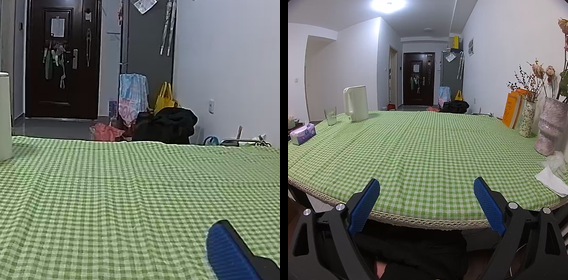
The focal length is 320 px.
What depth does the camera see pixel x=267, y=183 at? 0.70 m.
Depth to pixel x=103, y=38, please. 4.79 m.
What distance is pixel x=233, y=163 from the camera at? 0.85 m.
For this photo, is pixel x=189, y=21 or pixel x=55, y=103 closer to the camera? Pixel x=189, y=21.
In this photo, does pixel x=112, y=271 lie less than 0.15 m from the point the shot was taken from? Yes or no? No.
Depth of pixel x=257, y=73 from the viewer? 1.57 m.
